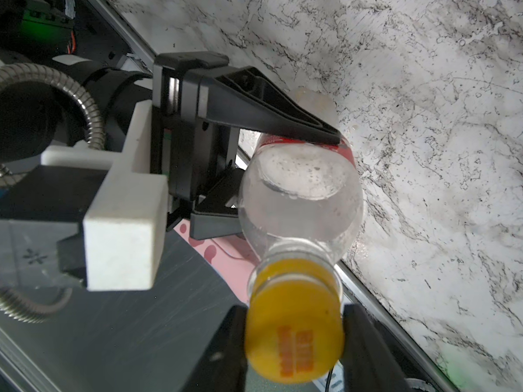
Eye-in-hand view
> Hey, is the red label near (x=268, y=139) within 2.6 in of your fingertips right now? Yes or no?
No.
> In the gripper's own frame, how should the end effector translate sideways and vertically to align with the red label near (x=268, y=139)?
Move the gripper 19 mm left and 24 mm up.
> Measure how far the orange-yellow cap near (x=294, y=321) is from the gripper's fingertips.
It's 20 mm.
